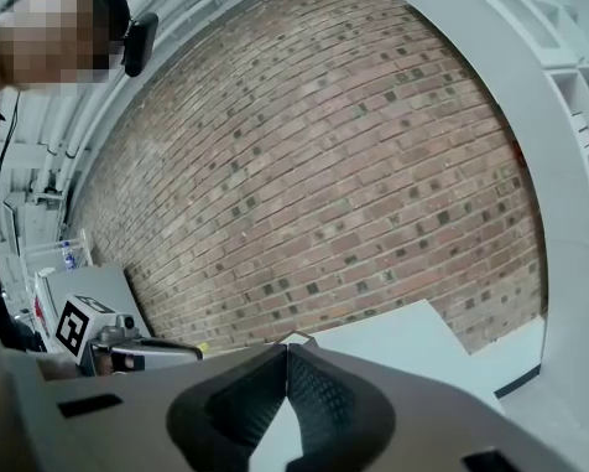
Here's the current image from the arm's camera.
From this vantage point, how far off is pixel (382,323) (cm)?
54.0 centimeters
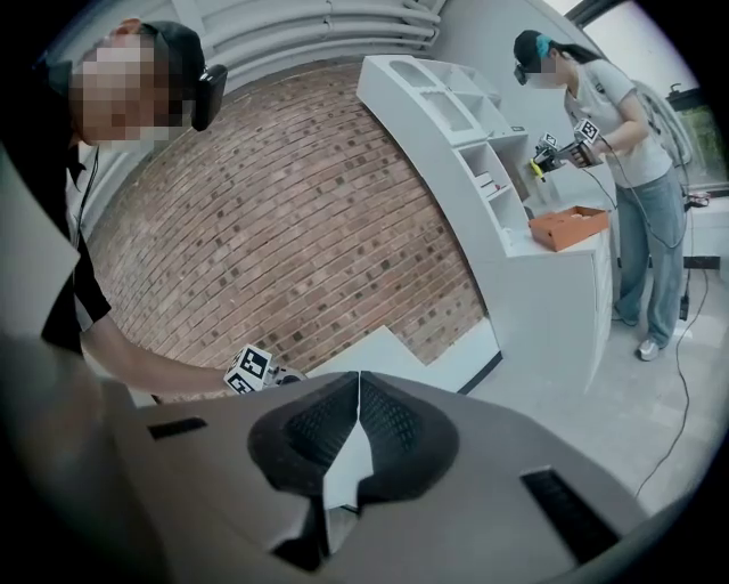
From this vantage point, how far off is pixel (469,413) (cm)?
5.4 centimeters
